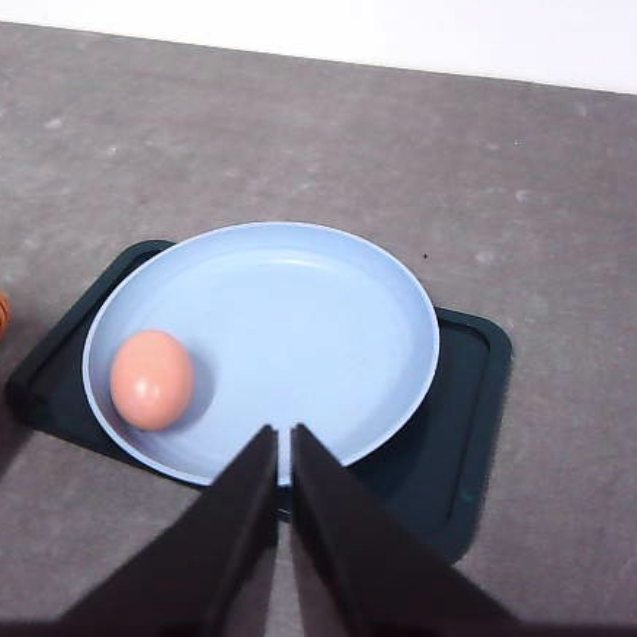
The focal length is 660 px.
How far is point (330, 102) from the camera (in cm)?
63.6
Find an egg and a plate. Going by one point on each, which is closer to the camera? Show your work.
Egg: at (150, 368), depth: about 33.9 cm
Plate: at (303, 325), depth: about 40.2 cm
Depths: 33.9 < 40.2
Closer to the camera: egg
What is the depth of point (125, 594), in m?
0.069
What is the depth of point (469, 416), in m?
0.357
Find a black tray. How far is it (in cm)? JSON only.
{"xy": [429, 476], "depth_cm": 33.1}
